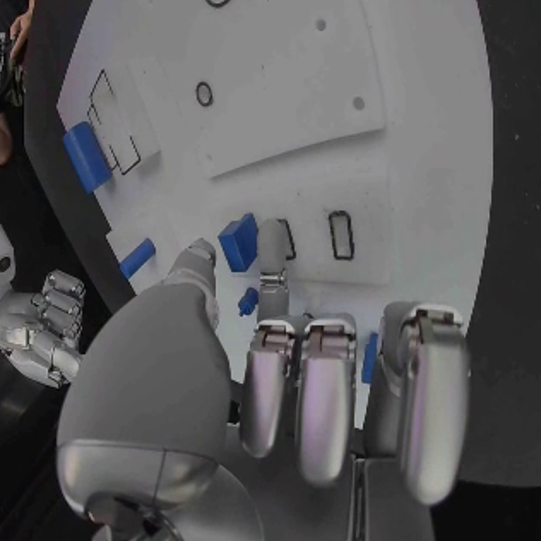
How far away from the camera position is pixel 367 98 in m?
0.09

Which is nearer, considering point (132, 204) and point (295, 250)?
point (295, 250)

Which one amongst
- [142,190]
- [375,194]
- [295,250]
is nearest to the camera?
[375,194]

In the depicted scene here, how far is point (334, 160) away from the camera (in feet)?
0.37

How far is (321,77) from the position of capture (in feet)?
0.29

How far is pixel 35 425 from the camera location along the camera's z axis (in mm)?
553

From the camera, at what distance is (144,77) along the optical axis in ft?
0.44

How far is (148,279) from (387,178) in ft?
0.90

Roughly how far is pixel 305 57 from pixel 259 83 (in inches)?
1.01

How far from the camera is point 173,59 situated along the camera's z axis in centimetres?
11.4

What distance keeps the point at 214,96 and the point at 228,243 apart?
0.07 metres

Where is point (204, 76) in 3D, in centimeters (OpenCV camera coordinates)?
(-3.4, -8.9, 11.1)

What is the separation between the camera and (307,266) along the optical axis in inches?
5.84

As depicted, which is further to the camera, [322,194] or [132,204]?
[132,204]

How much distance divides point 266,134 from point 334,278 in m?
0.08

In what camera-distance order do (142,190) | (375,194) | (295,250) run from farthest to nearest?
(142,190) → (295,250) → (375,194)

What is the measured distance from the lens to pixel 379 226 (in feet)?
0.36

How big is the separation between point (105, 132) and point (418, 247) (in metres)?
0.25

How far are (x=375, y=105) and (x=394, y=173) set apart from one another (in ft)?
0.09

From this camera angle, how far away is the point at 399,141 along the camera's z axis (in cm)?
9.3

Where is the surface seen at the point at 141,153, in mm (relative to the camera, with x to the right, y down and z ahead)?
(-98, -76, 154)

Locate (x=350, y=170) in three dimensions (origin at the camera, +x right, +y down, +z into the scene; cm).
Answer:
(4.0, -4.0, 11.0)
